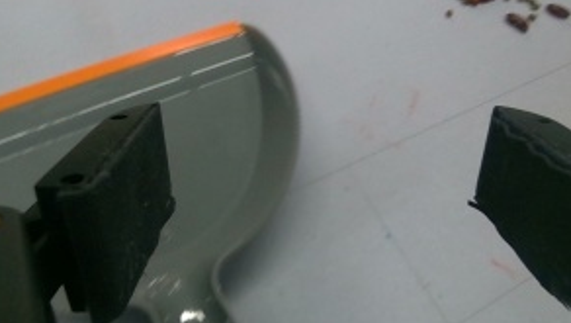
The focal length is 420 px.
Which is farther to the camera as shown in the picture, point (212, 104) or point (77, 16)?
point (77, 16)

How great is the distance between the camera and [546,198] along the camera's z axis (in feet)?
0.266

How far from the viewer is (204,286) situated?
187 millimetres

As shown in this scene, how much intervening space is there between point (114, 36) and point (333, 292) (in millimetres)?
194

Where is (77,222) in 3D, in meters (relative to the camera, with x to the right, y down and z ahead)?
(-0.035, 0.010, 0.072)

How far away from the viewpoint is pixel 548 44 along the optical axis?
0.269 meters

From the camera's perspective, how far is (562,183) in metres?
0.077

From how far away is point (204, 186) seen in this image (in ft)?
0.696

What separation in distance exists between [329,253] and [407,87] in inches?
4.43

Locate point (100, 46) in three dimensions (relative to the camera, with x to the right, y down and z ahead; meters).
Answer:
(-0.108, -0.068, 0.252)

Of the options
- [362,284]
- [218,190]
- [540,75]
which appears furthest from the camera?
[540,75]

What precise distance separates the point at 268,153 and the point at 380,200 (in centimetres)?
6.2

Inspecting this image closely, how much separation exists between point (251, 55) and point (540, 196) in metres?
0.200

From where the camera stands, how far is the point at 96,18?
0.262 metres

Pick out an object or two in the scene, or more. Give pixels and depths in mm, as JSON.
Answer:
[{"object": "grey dustpan", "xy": [208, 141], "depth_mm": 225}]

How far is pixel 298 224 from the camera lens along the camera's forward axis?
0.672 ft

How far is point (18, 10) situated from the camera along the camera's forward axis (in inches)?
10.31

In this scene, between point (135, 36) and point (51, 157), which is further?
point (135, 36)
